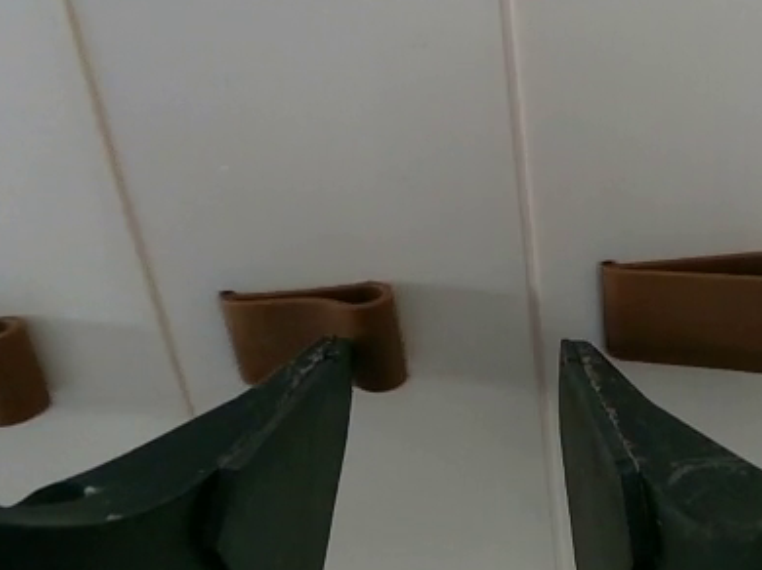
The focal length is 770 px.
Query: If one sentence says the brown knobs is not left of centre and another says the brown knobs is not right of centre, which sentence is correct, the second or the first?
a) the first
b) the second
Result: a
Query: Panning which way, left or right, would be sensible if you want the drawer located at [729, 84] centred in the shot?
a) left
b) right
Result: b
